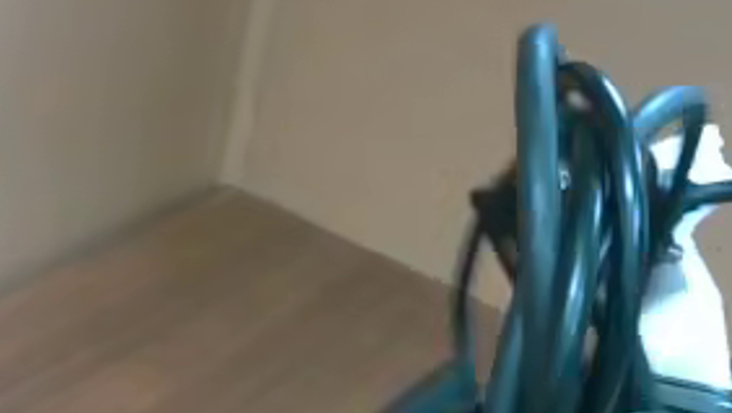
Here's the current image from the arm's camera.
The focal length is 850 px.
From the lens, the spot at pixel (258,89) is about 40 inches away.
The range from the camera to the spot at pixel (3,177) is 31 inches.
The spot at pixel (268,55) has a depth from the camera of 39 inches.
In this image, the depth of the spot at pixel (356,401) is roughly 30 inches.
